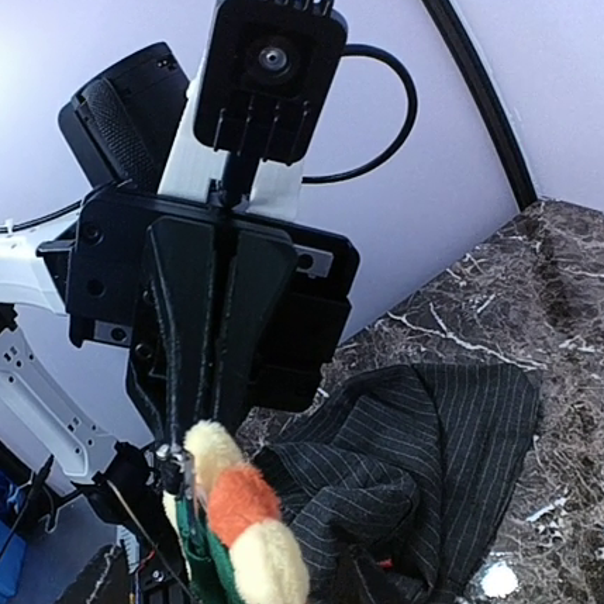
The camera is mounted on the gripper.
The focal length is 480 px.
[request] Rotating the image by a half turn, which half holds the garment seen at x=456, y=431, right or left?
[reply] left
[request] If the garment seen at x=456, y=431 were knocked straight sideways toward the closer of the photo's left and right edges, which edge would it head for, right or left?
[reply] right
